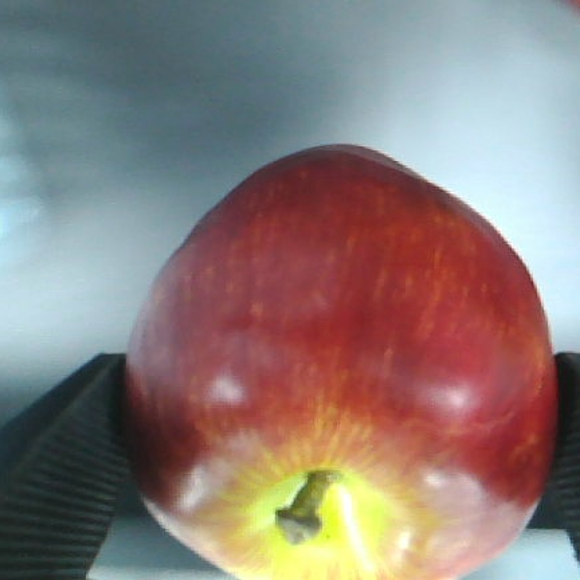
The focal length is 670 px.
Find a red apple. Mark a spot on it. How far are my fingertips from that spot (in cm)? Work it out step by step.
Where the fingertips would meet: at (339, 407), depth ≈ 12.0 cm
Red apple: at (343, 375), depth ≈ 8.8 cm
Ahead = object depth − fingertip depth = 8.8 − 12.0 = -3.2 cm
Right of the fingertips ≈ 0.0 cm
Down from the fingertips ≈ -1.2 cm
Straight-line distance = √(ahead² + right² + down²) = √((-3.2)² + 0.0² + (-1.2)²) = 3.4 cm
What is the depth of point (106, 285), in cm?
24.2
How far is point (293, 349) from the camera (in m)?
0.089
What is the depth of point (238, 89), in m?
0.219
